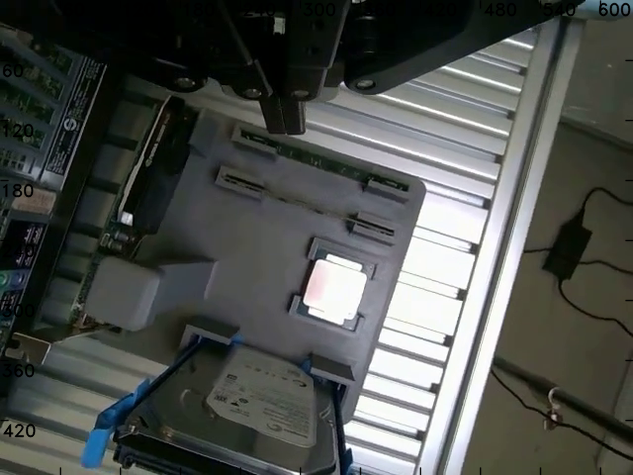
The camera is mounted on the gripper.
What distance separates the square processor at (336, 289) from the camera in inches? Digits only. 12
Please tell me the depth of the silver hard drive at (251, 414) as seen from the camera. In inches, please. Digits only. 8
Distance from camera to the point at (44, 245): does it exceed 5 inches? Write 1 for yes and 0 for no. 1
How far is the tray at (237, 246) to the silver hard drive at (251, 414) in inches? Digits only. 6
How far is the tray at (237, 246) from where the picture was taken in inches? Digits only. 12
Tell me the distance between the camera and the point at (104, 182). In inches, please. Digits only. 13
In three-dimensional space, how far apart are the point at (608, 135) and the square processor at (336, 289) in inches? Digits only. 47
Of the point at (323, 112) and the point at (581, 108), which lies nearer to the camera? point at (323, 112)
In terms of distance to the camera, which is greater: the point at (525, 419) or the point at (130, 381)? point at (525, 419)
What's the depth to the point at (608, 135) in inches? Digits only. 43
